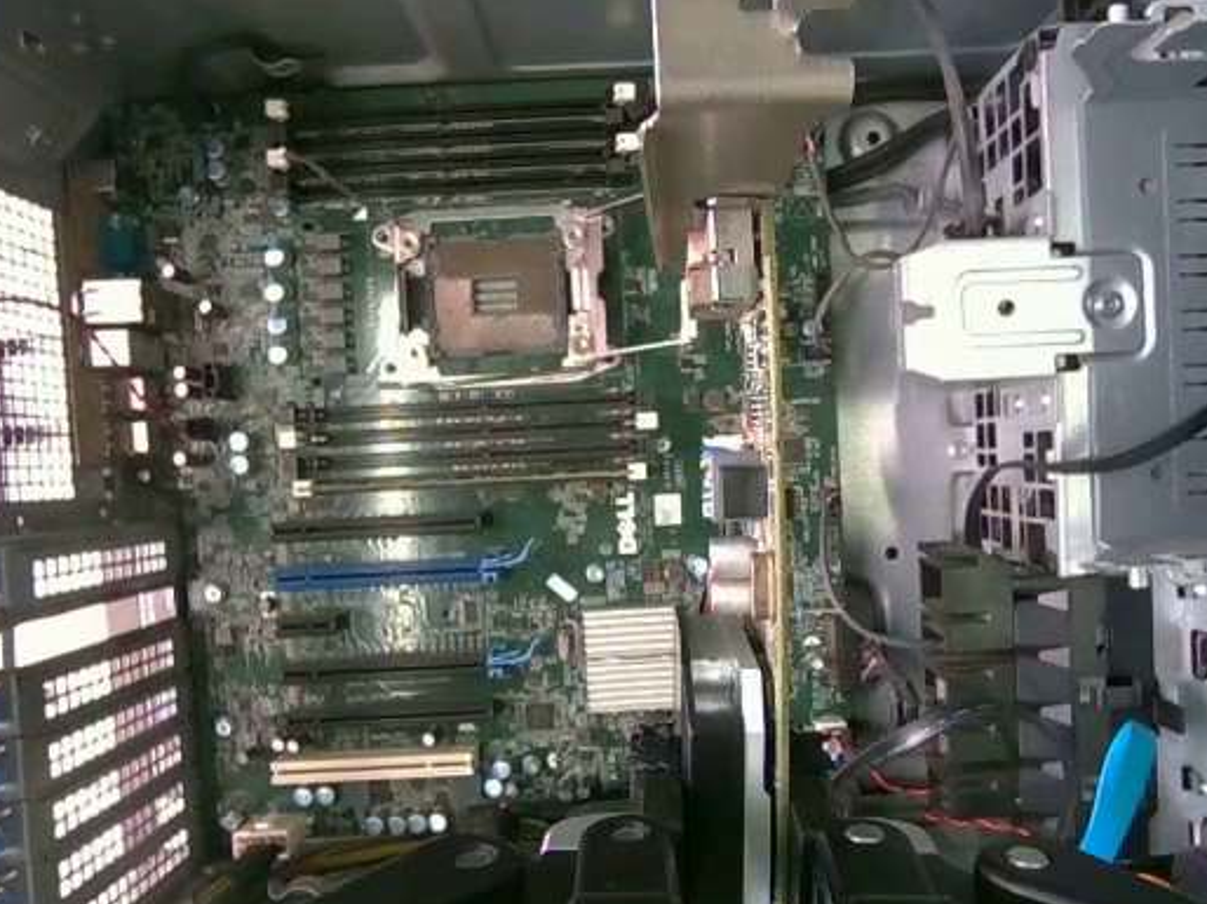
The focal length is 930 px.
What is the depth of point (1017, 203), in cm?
34.9
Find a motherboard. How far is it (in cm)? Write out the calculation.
Position in the image: (459, 442)
Endpoints: (123, 477), (834, 448)
Size in pixels = √((834 − 123)² + (477 − 448)²) = 712 px
Physical size ≈ 30.2 cm
Depth = focal length × physical size ÷ size in pixels = 930 × 30.2 ÷ 712 = 39.4 cm
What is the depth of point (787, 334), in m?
0.40
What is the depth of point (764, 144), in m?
0.13
